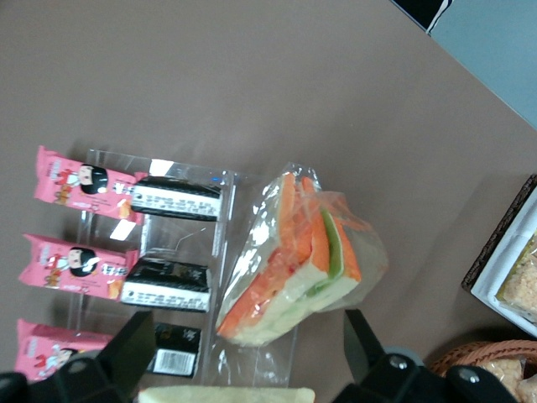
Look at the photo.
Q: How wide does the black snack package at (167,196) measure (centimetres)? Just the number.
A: 3.2
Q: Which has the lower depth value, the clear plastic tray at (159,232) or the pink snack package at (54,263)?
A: pink snack package
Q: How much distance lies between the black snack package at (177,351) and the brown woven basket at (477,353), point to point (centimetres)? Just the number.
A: 40.0
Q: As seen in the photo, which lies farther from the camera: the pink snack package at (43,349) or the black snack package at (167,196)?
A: pink snack package
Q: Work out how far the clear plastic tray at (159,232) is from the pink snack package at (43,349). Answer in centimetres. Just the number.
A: 16.9
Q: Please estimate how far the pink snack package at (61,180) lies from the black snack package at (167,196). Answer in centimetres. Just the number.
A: 14.2
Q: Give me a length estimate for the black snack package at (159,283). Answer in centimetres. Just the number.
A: 7.0
